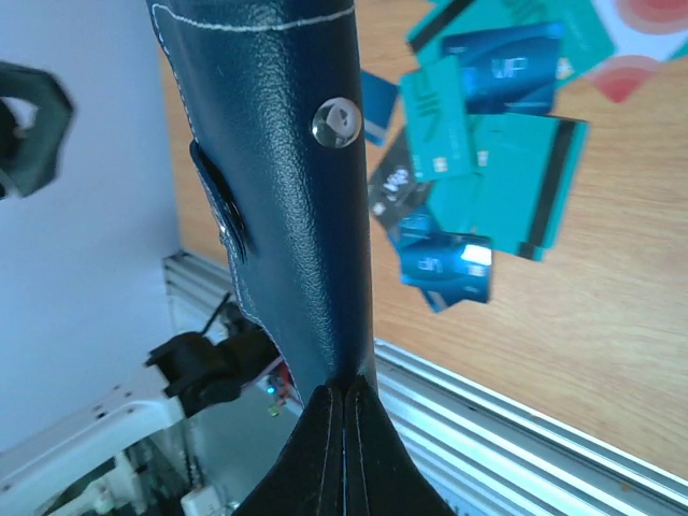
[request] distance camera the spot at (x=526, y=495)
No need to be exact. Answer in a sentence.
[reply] From the lens, the spot at (x=526, y=495) is about 353 millimetres away.
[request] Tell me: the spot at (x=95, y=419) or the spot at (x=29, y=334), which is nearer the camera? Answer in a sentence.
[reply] For the spot at (x=95, y=419) versus the spot at (x=29, y=334), closer to the camera is the spot at (x=95, y=419).
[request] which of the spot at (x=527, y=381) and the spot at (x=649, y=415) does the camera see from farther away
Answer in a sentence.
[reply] Of the spot at (x=527, y=381) and the spot at (x=649, y=415), the one sitting further away is the spot at (x=527, y=381).
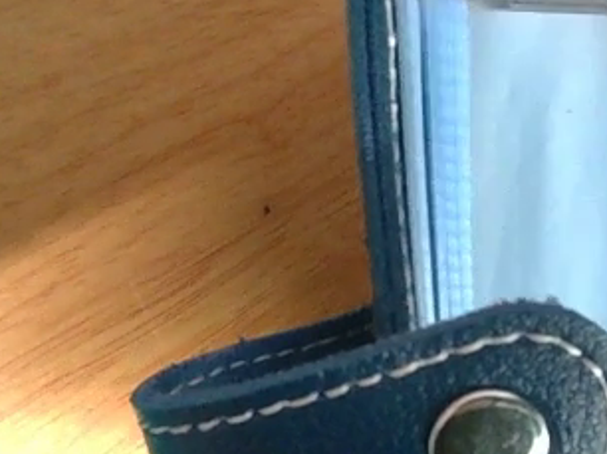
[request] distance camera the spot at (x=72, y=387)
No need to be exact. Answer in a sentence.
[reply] From the lens, the spot at (x=72, y=387) is about 138 millimetres away.
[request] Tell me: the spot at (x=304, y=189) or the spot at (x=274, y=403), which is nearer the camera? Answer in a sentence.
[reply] For the spot at (x=304, y=189) versus the spot at (x=274, y=403), closer to the camera is the spot at (x=274, y=403).
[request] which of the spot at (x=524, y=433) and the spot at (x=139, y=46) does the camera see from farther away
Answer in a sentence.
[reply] Of the spot at (x=524, y=433) and the spot at (x=139, y=46), the one sitting further away is the spot at (x=139, y=46).
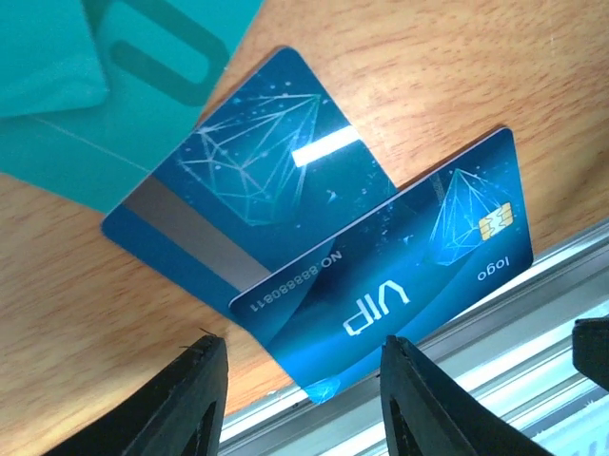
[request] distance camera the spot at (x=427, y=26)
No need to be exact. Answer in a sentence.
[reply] From the lens, the spot at (x=427, y=26) is about 78 millimetres away.
